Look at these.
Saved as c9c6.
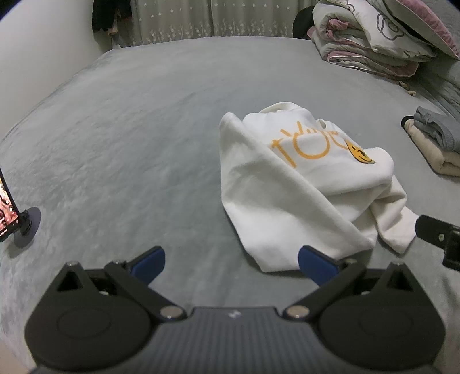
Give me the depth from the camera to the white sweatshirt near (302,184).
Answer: 181 mm.
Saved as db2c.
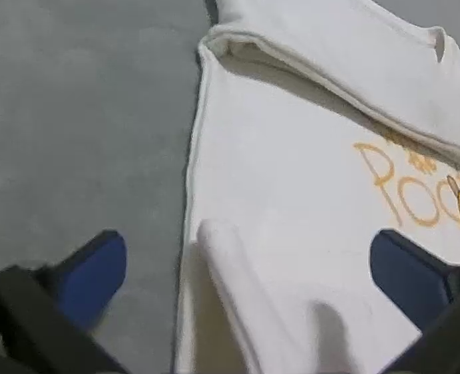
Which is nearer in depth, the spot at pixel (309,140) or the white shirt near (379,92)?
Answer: The spot at pixel (309,140).
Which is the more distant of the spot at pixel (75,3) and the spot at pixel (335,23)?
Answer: The spot at pixel (335,23).
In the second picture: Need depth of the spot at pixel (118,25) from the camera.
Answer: 232 mm.
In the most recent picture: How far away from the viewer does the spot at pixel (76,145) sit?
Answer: 191 mm.
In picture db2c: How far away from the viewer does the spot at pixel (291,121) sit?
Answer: 265 mm.
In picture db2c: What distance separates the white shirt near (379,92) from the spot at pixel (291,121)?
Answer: 84 mm.
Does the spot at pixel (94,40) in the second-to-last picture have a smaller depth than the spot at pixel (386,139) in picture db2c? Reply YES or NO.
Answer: NO.
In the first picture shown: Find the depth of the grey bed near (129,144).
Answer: 364 mm.
